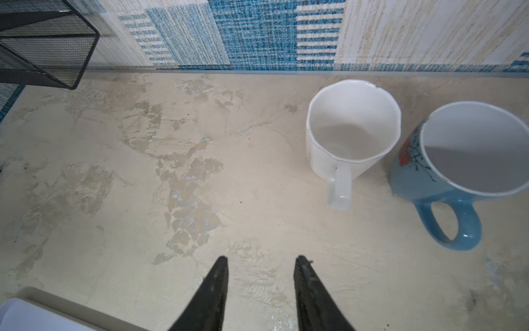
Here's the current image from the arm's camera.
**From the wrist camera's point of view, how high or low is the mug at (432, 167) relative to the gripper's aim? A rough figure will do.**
Up 13 mm.

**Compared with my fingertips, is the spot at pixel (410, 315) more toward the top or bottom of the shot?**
Bottom.

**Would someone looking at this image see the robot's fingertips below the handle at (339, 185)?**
Yes.

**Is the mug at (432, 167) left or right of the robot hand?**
Right.

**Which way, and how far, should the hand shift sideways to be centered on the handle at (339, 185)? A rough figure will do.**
Right 72 mm.

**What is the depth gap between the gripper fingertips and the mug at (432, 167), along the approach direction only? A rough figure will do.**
77 mm.

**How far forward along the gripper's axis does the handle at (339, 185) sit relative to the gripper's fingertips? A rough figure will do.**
81 mm.

